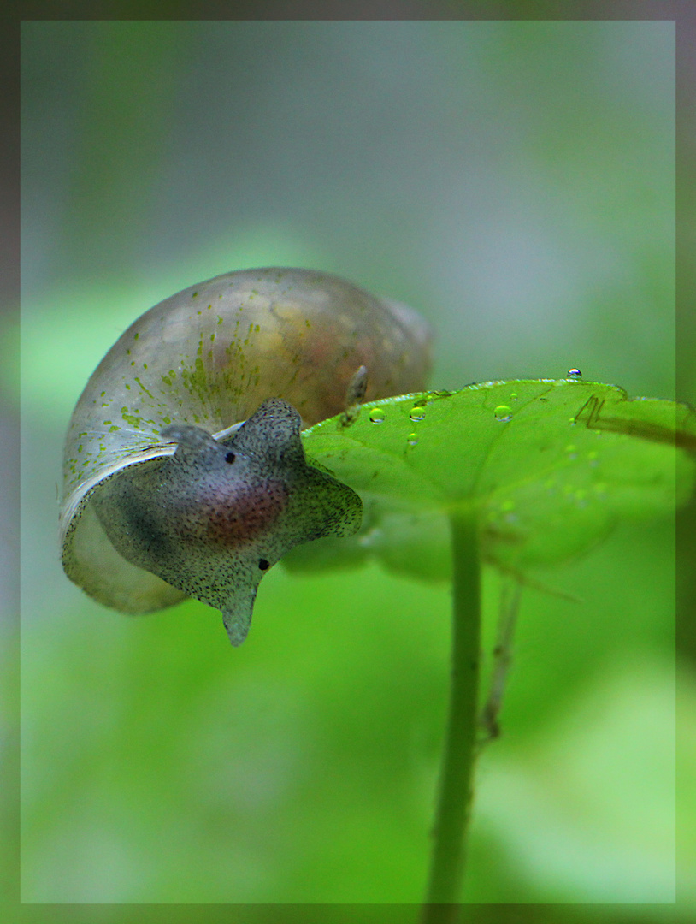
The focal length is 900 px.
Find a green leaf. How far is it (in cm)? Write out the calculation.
Location: (500, 470)
Opposite edges: (285, 559), (694, 446)
Span in pixels = sqrt((694 - 285)^2 + (559 - 446)^2) = 424 px
Physical span: about 1.0 cm
Depth = focal length * physical span / span in pixels = 900 * 1.0 / 424 = 2.1 cm
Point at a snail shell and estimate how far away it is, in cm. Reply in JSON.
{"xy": [198, 451], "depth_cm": 1.9}
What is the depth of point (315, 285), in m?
0.022
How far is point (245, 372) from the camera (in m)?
0.021
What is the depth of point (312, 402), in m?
0.022
